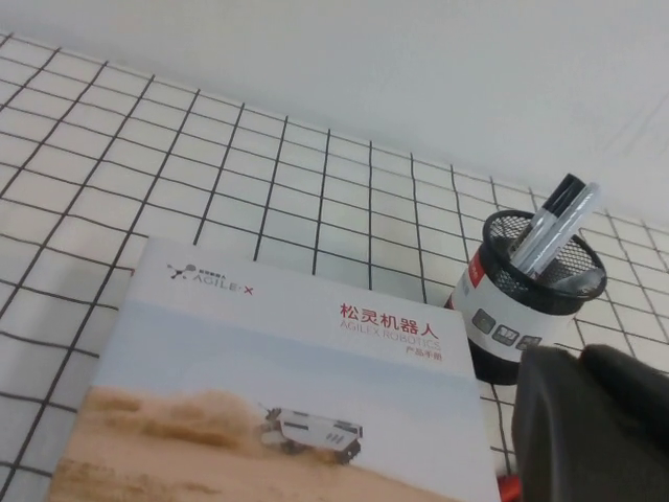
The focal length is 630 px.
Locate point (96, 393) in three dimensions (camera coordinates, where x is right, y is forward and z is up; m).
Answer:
(-0.109, 0.302, -0.063)

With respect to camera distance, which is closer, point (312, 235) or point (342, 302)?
point (342, 302)

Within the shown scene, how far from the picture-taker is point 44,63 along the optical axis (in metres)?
0.632

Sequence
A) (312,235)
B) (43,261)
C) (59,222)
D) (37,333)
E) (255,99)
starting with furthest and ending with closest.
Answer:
(255,99) → (312,235) → (59,222) → (43,261) → (37,333)

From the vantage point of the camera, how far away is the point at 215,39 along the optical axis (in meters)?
0.660

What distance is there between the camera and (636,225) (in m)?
0.731

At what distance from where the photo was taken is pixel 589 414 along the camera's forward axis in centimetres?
8.8

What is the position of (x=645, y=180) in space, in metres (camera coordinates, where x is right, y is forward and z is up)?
(0.359, 0.723, 0.090)

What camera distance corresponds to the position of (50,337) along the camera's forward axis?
1.291 feet

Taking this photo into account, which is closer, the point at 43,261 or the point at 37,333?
the point at 37,333

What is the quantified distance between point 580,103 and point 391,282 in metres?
0.316

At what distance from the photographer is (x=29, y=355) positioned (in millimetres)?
380

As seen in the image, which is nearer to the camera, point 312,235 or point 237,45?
point 312,235

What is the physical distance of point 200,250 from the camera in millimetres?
397

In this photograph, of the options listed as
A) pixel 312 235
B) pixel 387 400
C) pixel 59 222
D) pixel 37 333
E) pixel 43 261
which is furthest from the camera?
pixel 312 235

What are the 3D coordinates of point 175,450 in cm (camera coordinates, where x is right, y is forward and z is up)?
(-7.0, 29.3, -8.8)

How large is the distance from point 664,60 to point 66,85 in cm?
58.9

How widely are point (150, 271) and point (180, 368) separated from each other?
0.072 metres

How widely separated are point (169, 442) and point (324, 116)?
0.483 metres

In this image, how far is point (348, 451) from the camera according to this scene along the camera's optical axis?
1.050 feet

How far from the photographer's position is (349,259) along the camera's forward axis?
538mm

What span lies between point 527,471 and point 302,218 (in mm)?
464

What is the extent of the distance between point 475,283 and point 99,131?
0.358 m
